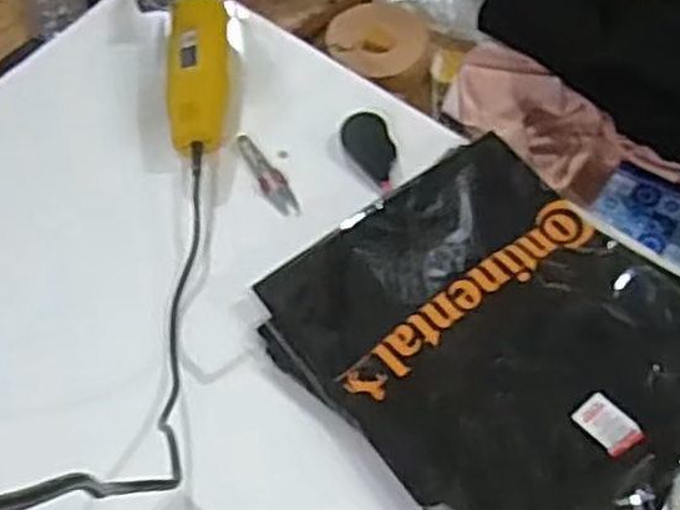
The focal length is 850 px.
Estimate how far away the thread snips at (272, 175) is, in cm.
83.3
